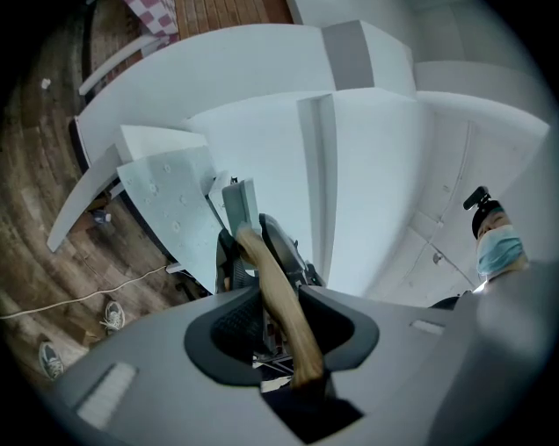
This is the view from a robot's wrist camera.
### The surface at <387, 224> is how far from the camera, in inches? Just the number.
50.7

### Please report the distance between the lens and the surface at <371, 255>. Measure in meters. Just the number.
1.595

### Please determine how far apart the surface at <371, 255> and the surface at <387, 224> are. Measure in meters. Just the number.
0.540

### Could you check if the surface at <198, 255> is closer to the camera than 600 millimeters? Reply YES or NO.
YES

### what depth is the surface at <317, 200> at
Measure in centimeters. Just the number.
103.2

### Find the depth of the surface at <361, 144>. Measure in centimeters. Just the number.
69.6

